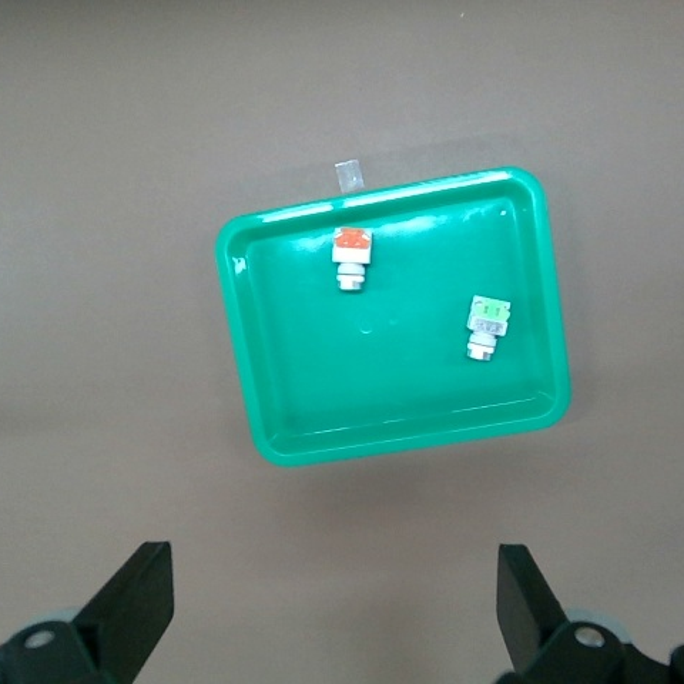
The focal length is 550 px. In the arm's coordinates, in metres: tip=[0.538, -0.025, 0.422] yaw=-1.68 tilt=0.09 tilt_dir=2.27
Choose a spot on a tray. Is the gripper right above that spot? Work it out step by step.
Tray: pixel (396, 386)
Where the gripper would land: (388, 344)
Gap right in the image: about 0.008 m
Gap up in the image: about -0.045 m
Image right, in the arm's axes = (cos(yaw), sin(yaw)) = (cos(-1.68), sin(-1.68)) = (-0.109, -0.994)
Image up, in the arm's axes = (-sin(yaw), cos(yaw)) = (0.994, -0.109)
Move = gap right * image right + gap up * image up = 0.008 * (-0.109, -0.994) + (-0.045) * (0.994, -0.109) = (-0.046, -0.003) m
Goal = tip + move = (0.538, -0.025) + (-0.046, -0.003) = (0.492, -0.028) m
Length of the move = sqrt((-0.046)^2 + (-0.003)^2) = 0.046 m
Lined up (within 0.02 m)? 0.046 >= 0.02, so no
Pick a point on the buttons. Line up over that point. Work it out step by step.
Buttons: pixel (355, 257)
Where the gripper would land: (388, 344)
Gap right in the image: about -0.031 m
Gap up in the image: about 0.091 m
Image right, in the arm's axes = (cos(yaw), sin(yaw)) = (cos(-1.68), sin(-1.68)) = (-0.109, -0.994)
Image up, in the arm's axes = (-sin(yaw), cos(yaw)) = (0.994, -0.109)
Move = gap right * image right + gap up * image up = -0.031 * (-0.109, -0.994) + 0.091 * (0.994, -0.109) = (0.094, 0.021) m
Goal = tip + move = (0.538, -0.025) + (0.094, 0.021) = (0.632, -0.004) m
Length of the move = sqrt(0.094^2 + 0.021^2) = 0.096 m
Already lined up (within 0.02 m)? 0.096 >= 0.02, so no
